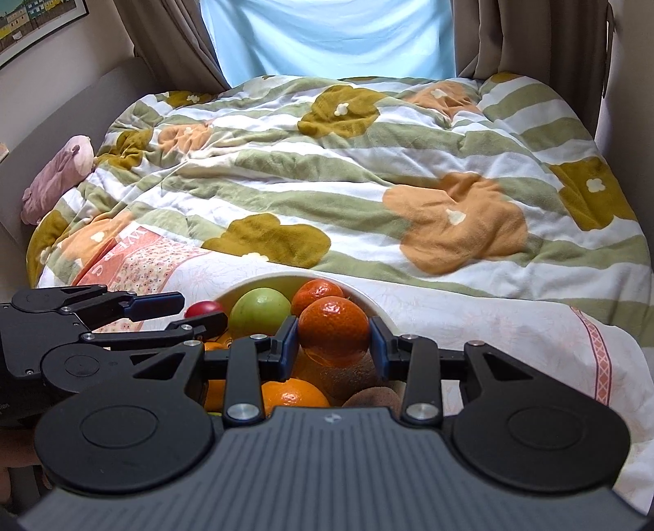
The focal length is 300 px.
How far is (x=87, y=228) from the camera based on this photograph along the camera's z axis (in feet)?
2.441

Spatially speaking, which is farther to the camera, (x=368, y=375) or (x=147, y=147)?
(x=147, y=147)

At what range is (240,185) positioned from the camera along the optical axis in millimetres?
752

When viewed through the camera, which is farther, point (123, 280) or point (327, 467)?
point (123, 280)

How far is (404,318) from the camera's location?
0.252 m

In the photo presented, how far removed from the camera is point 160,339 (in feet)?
0.462

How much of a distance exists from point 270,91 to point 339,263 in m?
0.841

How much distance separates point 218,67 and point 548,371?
1.689 metres

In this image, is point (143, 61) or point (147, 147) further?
point (143, 61)

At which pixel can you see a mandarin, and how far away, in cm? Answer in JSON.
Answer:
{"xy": [333, 329], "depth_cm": 12.4}

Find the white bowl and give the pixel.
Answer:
[245,288]

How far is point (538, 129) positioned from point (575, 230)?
1.189 feet

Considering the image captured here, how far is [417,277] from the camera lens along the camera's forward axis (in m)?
0.484

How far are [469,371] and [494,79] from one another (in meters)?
1.057

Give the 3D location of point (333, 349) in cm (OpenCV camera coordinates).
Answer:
(0.1, 4.1, 12.4)

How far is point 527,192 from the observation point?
505 millimetres

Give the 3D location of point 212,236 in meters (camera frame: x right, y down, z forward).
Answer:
(-0.266, -0.032, 0.649)

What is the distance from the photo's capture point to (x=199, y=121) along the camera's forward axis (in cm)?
103.1

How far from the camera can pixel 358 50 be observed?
3.721 feet
